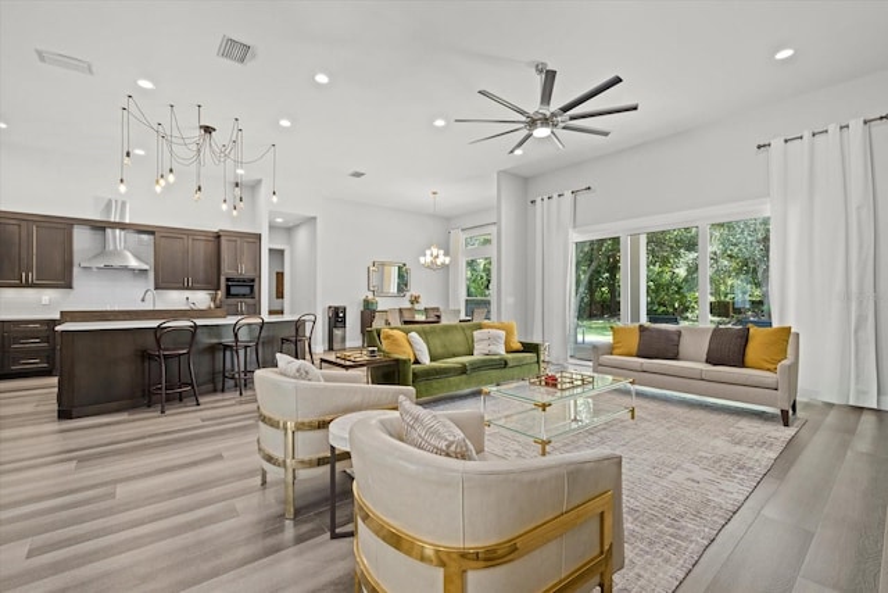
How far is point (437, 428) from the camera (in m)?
1.40
